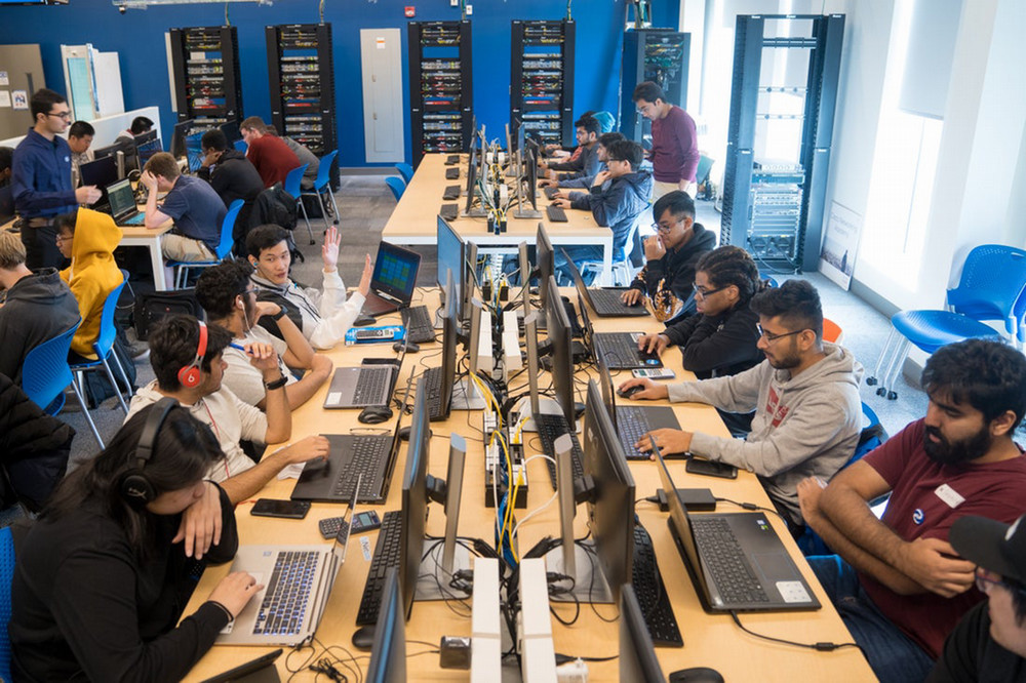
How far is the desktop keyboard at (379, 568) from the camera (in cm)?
210.4
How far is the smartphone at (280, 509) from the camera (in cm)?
236.9
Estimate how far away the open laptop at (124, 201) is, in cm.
596.9
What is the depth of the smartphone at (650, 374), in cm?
340.2
